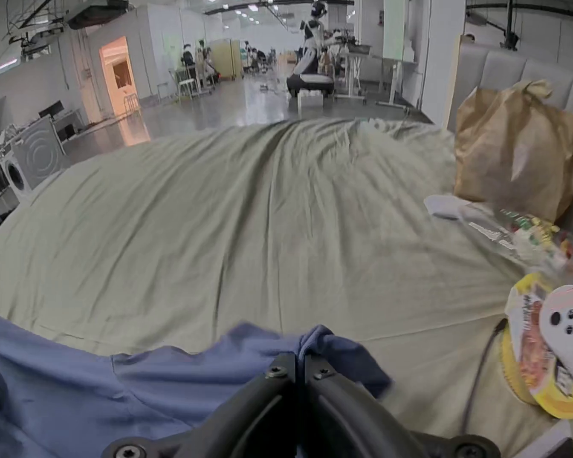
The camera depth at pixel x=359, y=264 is 29.9 centimeters.
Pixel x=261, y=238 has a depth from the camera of 35.0 centimeters.
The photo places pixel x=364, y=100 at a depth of 319.9 centimeters.
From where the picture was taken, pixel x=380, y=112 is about 272.0 centimeters away.
